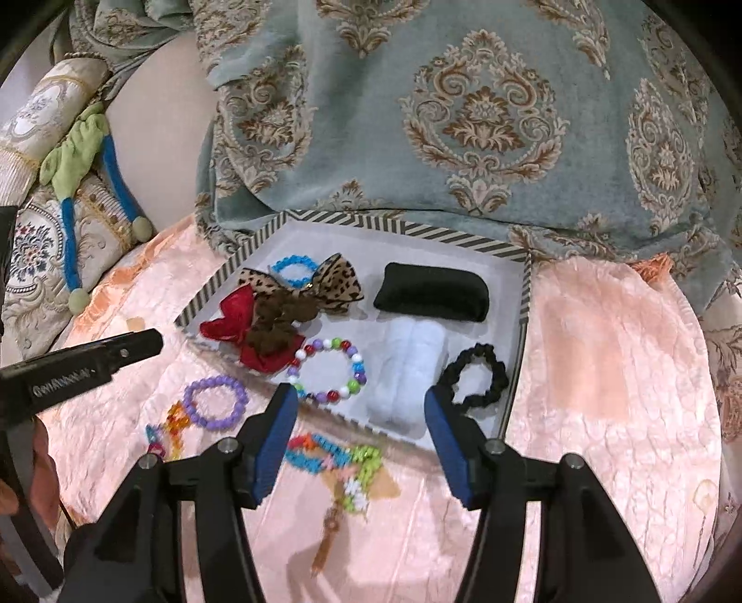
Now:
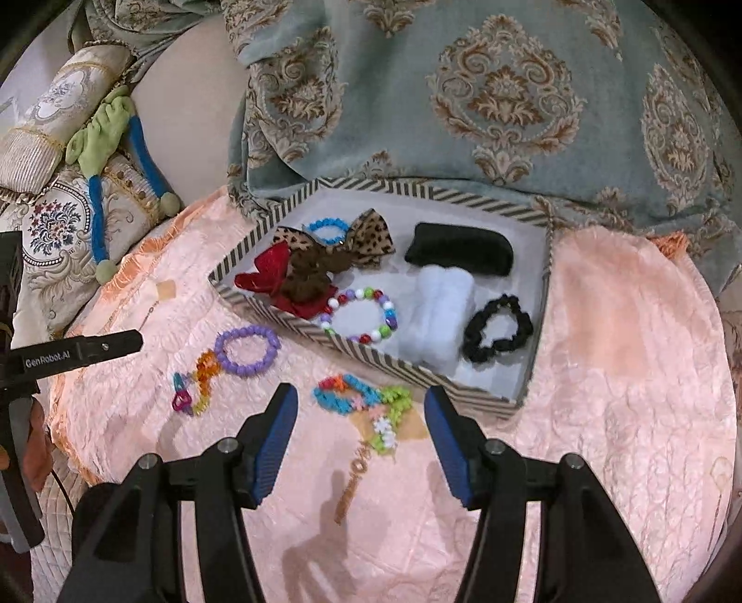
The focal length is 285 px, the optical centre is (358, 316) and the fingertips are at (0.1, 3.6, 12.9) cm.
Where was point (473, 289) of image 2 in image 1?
[446, 340]
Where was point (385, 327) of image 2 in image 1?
[354, 382]
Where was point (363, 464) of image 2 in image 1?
[335, 522]
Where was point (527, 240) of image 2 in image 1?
[504, 278]
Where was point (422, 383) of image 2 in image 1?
[393, 443]
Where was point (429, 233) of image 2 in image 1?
[400, 275]
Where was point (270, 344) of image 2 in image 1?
[238, 398]
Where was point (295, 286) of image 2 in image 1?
[260, 337]
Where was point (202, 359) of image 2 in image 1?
[172, 411]
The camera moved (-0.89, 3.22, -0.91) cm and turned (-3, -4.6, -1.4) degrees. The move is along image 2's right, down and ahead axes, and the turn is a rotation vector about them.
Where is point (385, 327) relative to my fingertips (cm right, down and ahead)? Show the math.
In image 1: (354, 382)
Lens distortion: small
With the camera's turn undone = (354, 382) rotated by (3, 4.6, 1.4) degrees = (375, 367)
Disparity in y = 367 - 327 = 40 px
Pixels from centre = 367 - 316 = 51 px
Depth = (focal length * move down - pixels from centre * move ahead) / disparity = (285 * 3.22 - 51 * (-0.91)) / 40 = (917.7 - (-46.41)) / 40 = 964.11 / 40 = 24.1 cm
Right of the camera = (x - centre x) * depth / focal length = (385 - 358) * 24.1 / 285 = 2.3 cm
Down from the camera = (y - centre y) * depth / focal length = (327 - 316) * 24.1 / 285 = 0.9 cm
Offset = (right, down, depth) - fingertips = (2.3, 0.9, 24.1) - (0.1, 3.6, 12.9) = (2.2, -2.7, 11.2) cm
Between the fingers? no
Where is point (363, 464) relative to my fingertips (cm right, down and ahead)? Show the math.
In image 1: (335, 522)
Lens distortion: too large to triangulate
Depth by eye ~ 17.2 cm
Right of the camera ~ 0.3 cm
Down from the camera ~ 9.8 cm
Offset = (right, down, depth) - fingertips = (0.3, 9.8, 17.2) - (0.1, 3.6, 12.9) = (0.2, 6.2, 4.3) cm
Between the fingers? no
